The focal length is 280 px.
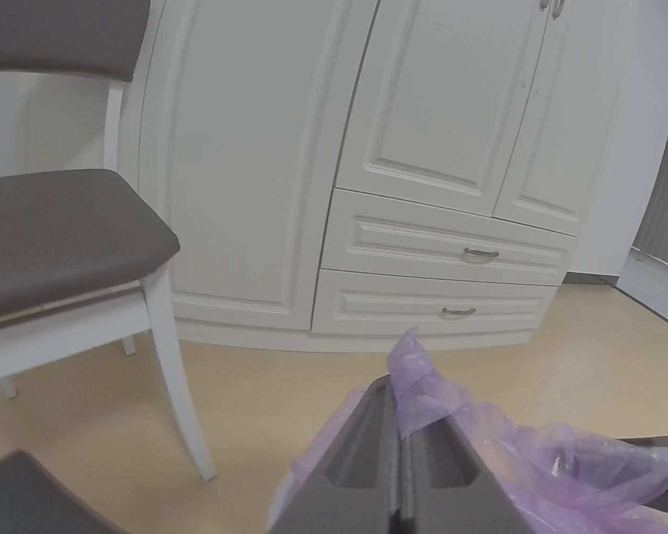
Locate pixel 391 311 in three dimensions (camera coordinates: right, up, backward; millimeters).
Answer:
(143, -116, -701)

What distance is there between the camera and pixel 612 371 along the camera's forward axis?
703mm

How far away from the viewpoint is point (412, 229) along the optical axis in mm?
600

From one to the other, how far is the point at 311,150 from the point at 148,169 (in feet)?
1.086

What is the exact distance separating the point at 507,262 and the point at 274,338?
0.659m

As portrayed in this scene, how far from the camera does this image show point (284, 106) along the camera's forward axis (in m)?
0.467

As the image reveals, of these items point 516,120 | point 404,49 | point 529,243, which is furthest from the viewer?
point 529,243

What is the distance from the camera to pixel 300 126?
1.595ft

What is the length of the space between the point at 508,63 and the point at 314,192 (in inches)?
20.54

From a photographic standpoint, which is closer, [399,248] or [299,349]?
[399,248]

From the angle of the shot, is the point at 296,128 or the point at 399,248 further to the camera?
the point at 399,248

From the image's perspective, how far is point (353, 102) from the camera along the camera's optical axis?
470 mm

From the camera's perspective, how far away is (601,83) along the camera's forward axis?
0.430 m

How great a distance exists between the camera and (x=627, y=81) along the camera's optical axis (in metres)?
0.417

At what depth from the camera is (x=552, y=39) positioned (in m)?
0.391

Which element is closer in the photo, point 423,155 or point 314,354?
point 423,155

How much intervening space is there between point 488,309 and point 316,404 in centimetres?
54.7

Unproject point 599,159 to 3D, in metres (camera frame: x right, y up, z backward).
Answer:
(0.774, 0.314, -0.540)

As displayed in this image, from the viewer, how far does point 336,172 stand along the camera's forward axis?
1.750 ft

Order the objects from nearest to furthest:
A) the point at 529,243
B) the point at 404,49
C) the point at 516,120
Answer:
the point at 404,49 < the point at 516,120 < the point at 529,243

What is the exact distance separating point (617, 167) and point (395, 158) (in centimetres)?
178.9

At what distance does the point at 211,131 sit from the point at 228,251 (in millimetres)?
241

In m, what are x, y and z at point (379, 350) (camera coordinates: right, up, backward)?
(0.124, -0.240, -0.774)
